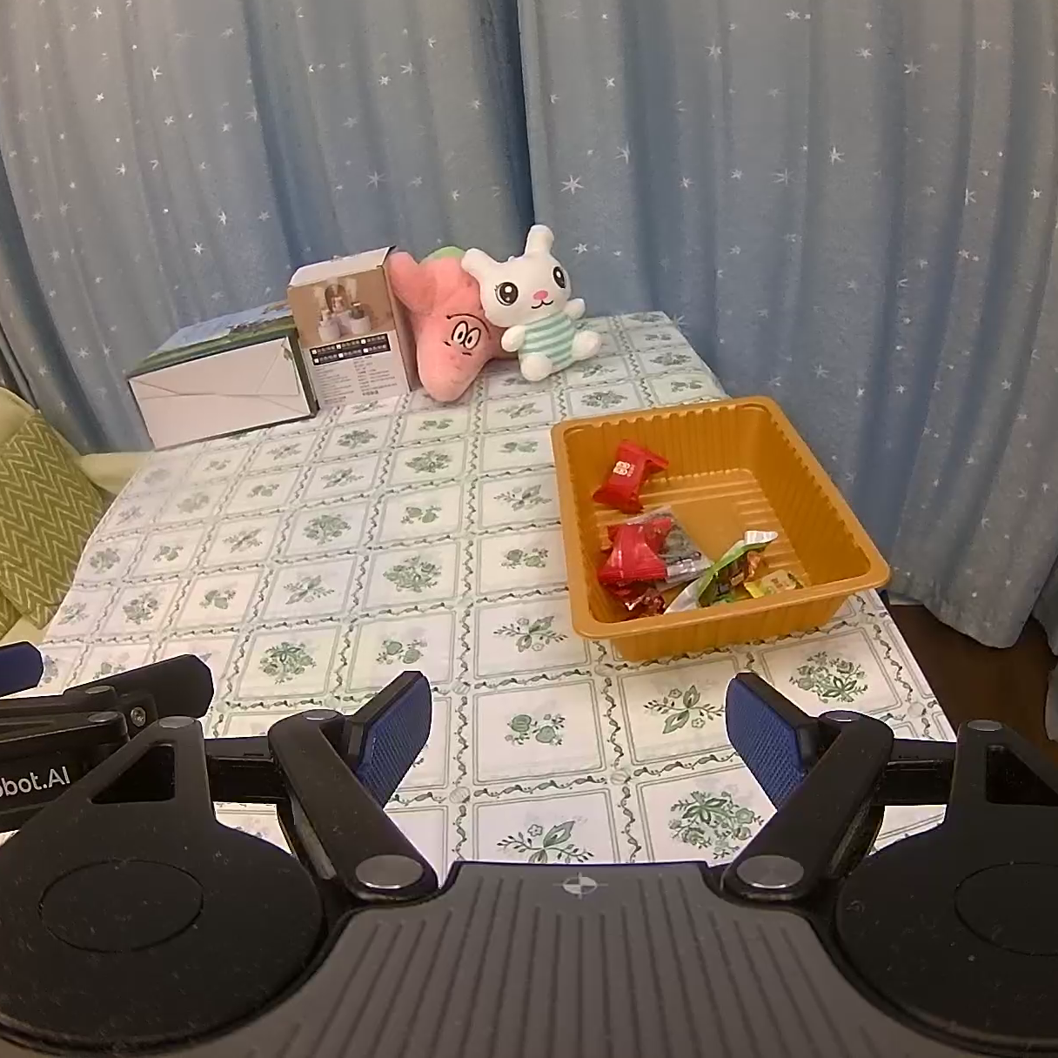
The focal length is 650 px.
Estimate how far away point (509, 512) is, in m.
0.611
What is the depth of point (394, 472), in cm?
68.9
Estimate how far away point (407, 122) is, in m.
0.856
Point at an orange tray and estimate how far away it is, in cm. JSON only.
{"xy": [742, 471], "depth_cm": 62.1}
